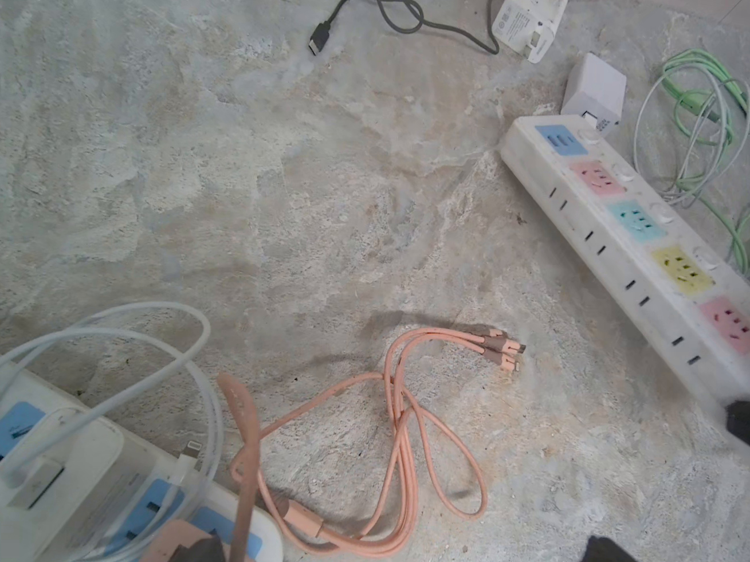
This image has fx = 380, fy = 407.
Destination is the white power strip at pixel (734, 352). Moving the white adapter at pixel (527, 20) there: closer to the camera or farther from the camera?
Answer:
closer
Determine if the white adapter sits right or left of the white power strip in the picture.
Answer:
left
With the white adapter as reference, answer right or left: where is the plug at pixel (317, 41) in the image?
Answer:
left
Is the white power strip down or up from the white adapter, going by the image?
Answer:
down
with the plug as reference, is the white power strip up or down in the image
Answer:
down
